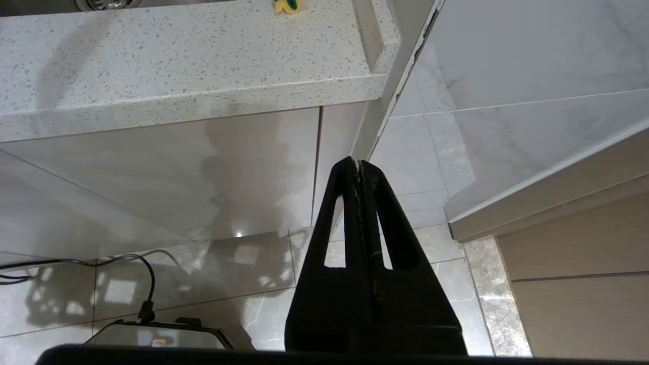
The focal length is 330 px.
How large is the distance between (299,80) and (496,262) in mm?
936

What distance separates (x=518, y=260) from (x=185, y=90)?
0.947 metres

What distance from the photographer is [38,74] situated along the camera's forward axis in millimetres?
261

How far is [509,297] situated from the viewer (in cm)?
95.6

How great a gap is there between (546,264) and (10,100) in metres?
1.006

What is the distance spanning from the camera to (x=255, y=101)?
280 mm

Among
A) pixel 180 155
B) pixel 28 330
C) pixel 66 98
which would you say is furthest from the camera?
pixel 28 330

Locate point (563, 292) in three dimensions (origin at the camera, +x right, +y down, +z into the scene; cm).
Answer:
(56.6, 25.9, 78.3)

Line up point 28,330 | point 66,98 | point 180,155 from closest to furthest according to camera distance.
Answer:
point 66,98 → point 180,155 → point 28,330

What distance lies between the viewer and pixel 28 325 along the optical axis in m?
0.881

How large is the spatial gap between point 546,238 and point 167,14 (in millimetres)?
882

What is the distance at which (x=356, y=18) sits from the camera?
0.292 meters

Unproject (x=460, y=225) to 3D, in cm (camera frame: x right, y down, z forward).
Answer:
(38.3, 11.9, 94.8)

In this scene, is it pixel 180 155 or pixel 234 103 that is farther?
pixel 180 155

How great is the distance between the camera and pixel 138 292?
0.916m

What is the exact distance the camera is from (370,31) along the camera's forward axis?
0.866ft

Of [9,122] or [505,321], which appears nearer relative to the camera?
[9,122]

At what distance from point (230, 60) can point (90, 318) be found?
0.974m

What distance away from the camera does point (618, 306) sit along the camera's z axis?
0.667 m

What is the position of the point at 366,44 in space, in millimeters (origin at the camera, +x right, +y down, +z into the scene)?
(32, -118, 274)

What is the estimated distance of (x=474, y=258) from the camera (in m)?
0.978

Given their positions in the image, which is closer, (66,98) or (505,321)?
(66,98)

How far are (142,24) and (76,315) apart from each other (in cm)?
95.9
